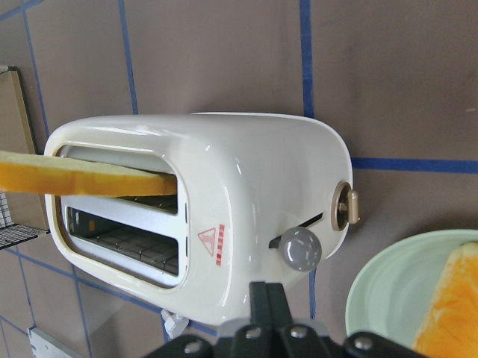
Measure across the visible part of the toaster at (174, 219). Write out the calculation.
True span: about 25.5 cm
Edge pixels: (49, 224), (357, 214)
Apparent span = sqrt((357 - 49)^2 + (224 - 214)^2) = 308 px
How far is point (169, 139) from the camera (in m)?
0.203
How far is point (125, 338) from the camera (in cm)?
60.5
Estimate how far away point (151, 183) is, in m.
0.216
